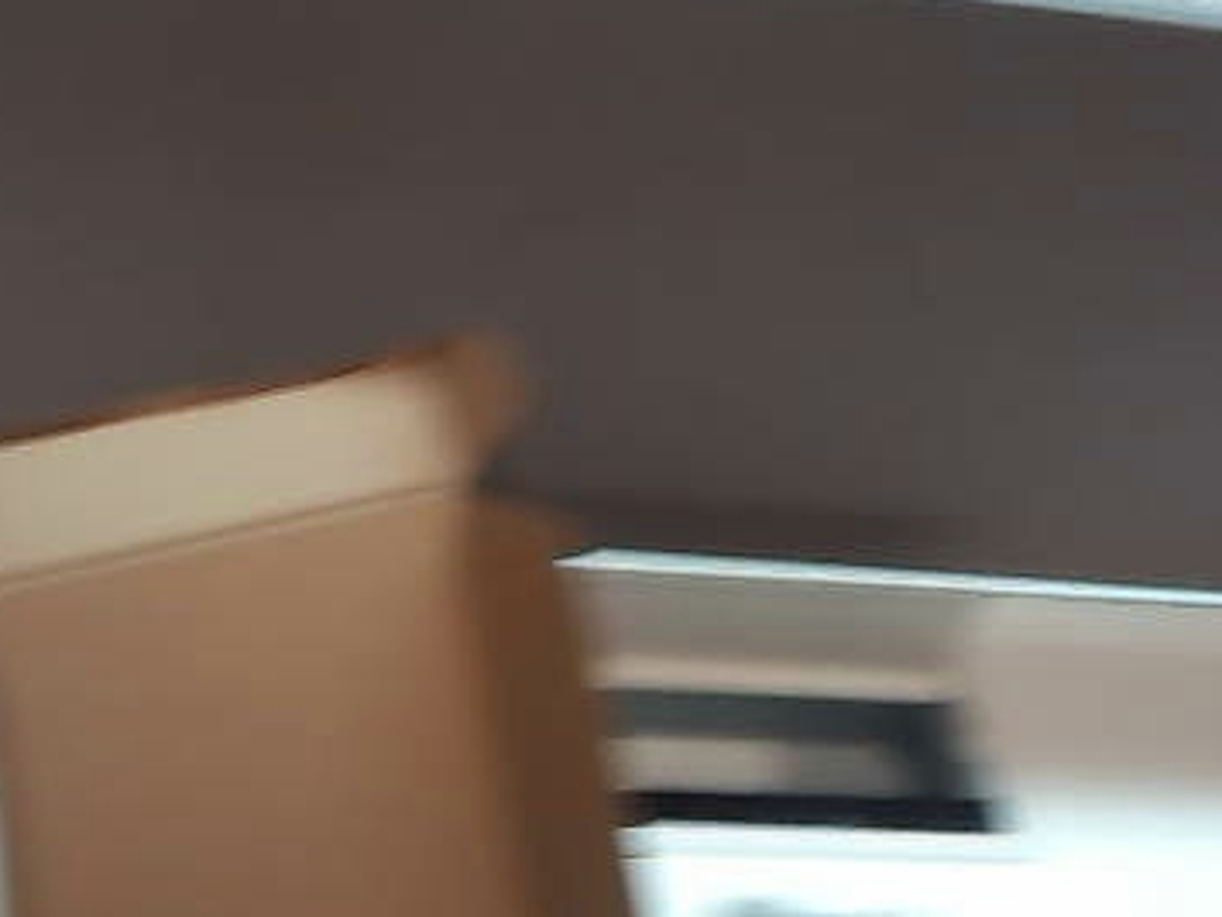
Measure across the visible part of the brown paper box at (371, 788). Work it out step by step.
Physical size: about 20.5 cm
Edges: (5, 858), (599, 745)
Size in pixels = sqrt((599 - 5)^2 + (858 - 745)^2) = 605 px
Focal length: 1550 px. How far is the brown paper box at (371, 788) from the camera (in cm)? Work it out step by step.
Distance from the camera = focal length * physical size / size in pixels = 1550 * 20.5 / 605 = 52.5 cm
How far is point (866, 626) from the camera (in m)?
0.761
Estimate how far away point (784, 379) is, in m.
0.694
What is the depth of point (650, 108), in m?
0.582
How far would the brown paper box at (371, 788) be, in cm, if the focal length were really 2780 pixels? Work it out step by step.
Distance from the camera = focal length * physical size / size in pixels = 2780 * 20.5 / 605 = 94.2 cm
